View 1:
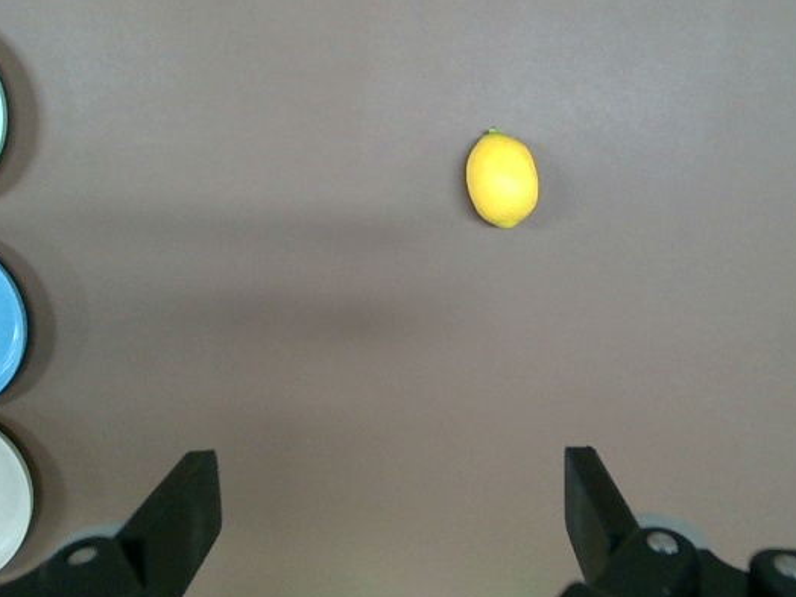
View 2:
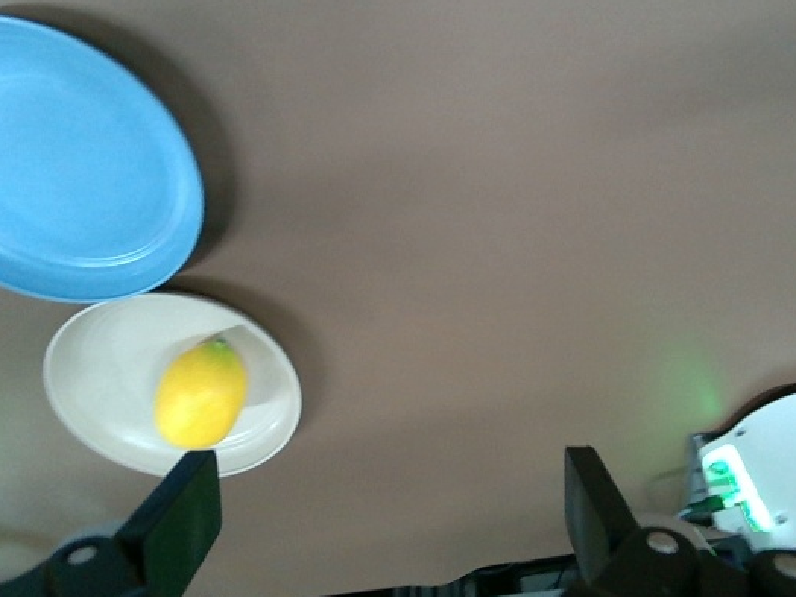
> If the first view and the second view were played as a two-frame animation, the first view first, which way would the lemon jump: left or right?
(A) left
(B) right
A
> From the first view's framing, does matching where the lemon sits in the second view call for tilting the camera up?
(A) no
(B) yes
B
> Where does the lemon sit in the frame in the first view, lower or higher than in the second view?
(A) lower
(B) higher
B
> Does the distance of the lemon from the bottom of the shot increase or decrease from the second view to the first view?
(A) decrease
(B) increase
B
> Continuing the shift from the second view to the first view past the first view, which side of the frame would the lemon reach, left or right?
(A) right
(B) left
A
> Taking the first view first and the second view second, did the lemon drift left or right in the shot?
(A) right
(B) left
B
